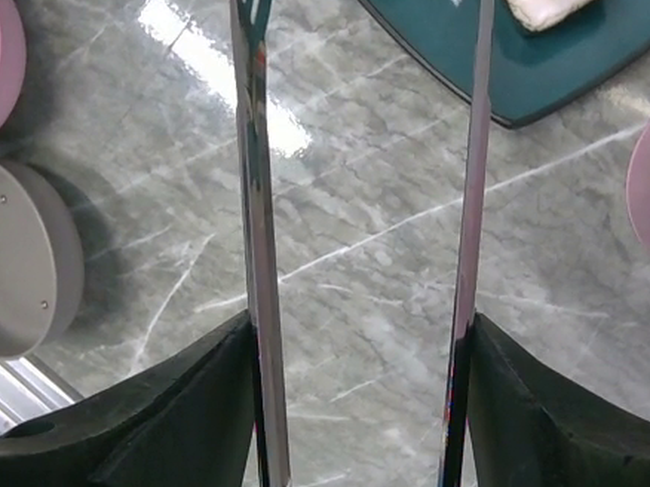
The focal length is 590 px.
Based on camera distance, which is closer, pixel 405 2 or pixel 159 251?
pixel 405 2

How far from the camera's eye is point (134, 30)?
307 mm

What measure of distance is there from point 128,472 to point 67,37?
0.978 feet

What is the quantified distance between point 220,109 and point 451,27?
0.124 meters

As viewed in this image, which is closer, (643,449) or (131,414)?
(643,449)

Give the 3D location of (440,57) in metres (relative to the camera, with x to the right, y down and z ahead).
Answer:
(0.051, -0.082, 0.255)

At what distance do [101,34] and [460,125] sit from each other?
190 millimetres

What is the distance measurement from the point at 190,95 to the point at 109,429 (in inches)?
10.09

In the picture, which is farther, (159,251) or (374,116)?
(159,251)

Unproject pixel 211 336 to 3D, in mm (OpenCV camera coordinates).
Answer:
(-24, 20, 127)

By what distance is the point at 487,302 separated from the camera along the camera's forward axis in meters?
0.299

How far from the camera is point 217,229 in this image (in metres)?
0.326

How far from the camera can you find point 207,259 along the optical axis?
33.3 cm

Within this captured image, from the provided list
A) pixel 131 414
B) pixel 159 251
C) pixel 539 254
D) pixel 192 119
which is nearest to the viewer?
pixel 131 414

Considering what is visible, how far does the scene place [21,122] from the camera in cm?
33.8

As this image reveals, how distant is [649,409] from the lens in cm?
29.2

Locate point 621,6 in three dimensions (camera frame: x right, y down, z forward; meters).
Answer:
(0.123, -0.099, 0.231)

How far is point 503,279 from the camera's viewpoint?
0.293 meters

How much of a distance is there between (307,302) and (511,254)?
0.113 m

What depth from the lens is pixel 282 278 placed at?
12.78 inches

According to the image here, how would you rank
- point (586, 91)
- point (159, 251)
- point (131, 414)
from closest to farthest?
point (131, 414) < point (586, 91) < point (159, 251)

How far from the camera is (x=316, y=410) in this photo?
34.3cm

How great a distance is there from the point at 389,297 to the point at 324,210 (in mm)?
58
